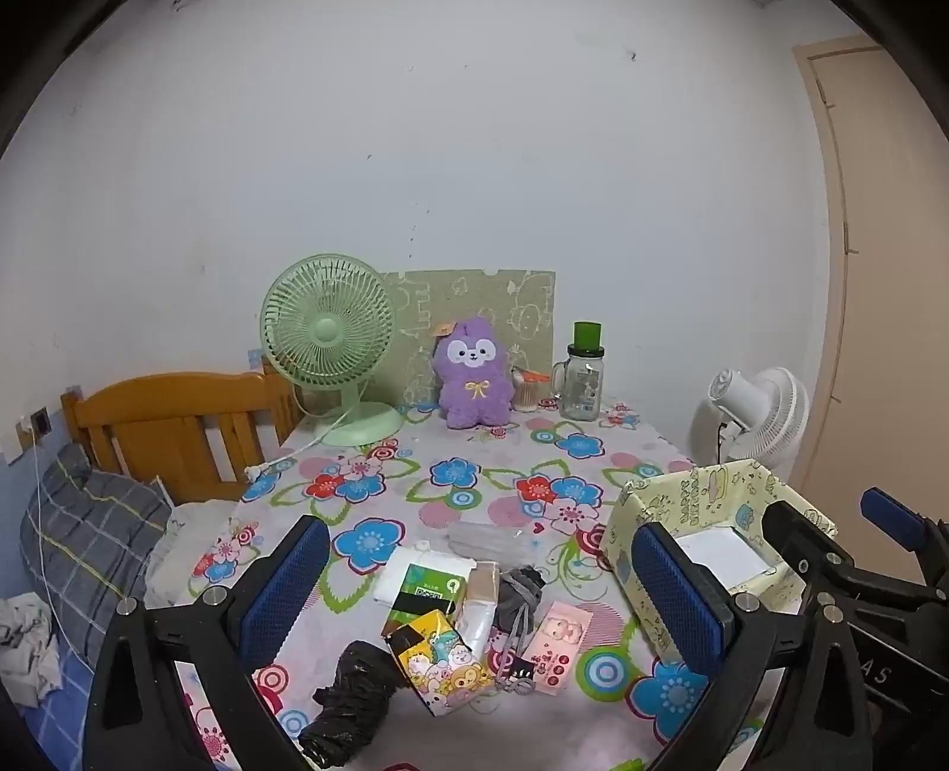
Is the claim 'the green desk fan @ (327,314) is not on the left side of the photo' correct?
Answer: no
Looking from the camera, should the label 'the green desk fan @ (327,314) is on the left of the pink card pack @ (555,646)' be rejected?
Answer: no
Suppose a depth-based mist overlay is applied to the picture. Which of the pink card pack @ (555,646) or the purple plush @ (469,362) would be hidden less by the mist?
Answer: the pink card pack
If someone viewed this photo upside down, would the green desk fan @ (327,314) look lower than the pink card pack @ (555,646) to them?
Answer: yes
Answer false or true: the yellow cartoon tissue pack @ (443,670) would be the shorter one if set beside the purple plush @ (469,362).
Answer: true
